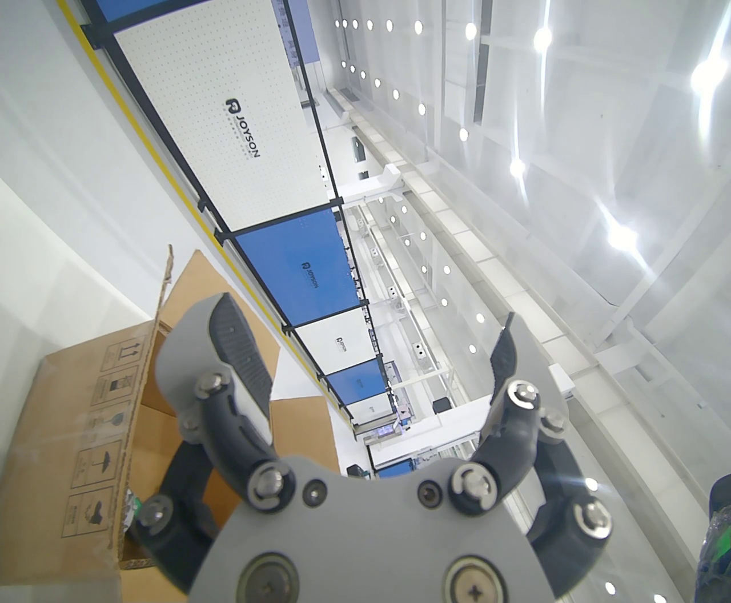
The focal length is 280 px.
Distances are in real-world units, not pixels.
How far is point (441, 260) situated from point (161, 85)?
644.7 cm

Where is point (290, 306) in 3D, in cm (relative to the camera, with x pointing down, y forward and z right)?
(6.1, 323.6, -97.0)

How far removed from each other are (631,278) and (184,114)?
5.600 metres

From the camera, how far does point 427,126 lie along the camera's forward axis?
662.6 cm

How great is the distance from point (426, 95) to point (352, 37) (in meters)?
3.863

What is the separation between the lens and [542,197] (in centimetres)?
472.0

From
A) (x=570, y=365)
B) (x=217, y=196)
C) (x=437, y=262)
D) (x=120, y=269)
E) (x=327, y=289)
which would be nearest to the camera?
(x=120, y=269)

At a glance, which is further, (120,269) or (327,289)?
(327,289)

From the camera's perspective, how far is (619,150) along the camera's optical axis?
3.386 meters

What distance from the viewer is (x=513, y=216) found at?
214.33 inches

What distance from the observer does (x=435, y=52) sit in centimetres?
539.9

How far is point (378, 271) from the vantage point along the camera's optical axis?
7738 mm

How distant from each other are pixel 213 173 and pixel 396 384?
571.2 centimetres

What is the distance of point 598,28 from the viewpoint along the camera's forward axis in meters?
2.945

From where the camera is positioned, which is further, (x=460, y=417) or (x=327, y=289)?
(x=460, y=417)

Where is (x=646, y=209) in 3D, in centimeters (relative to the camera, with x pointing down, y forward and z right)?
(-122.5, 337.8, 363.4)

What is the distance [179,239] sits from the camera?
1792 millimetres

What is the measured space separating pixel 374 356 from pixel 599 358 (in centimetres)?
373.4

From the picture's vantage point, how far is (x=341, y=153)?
7.983m

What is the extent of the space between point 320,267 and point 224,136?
4.618ft

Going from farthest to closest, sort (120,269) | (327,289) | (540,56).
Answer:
(540,56), (327,289), (120,269)

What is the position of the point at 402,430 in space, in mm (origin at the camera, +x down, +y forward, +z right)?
(2960, 6205, 675)

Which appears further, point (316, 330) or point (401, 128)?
point (401, 128)
